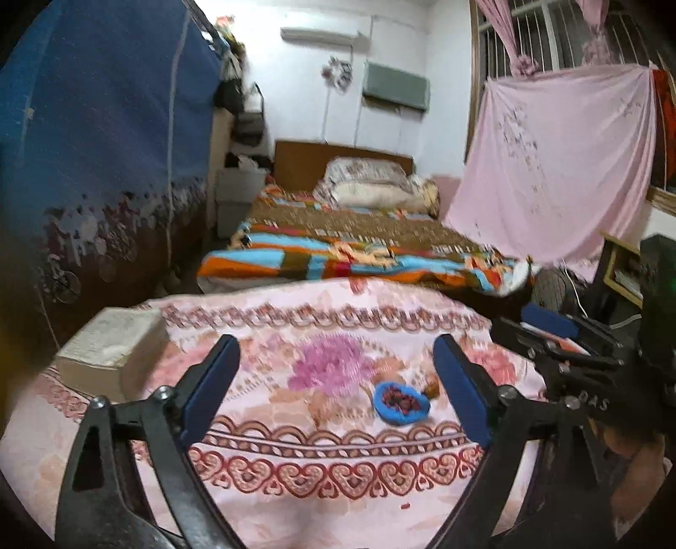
**Estimate the camera's range to the round counter seen at column 380, row 486. Use m. No need to be exact.**
0.1

**What's the depth of the surface at column 210, row 307 in this frame (m)? No need to be exact.**
0.3

**From the camera's point of view, which is nearer: the surface at column 433, row 115 or the small blue wrapper seen at column 400, row 402?**
small blue wrapper seen at column 400, row 402

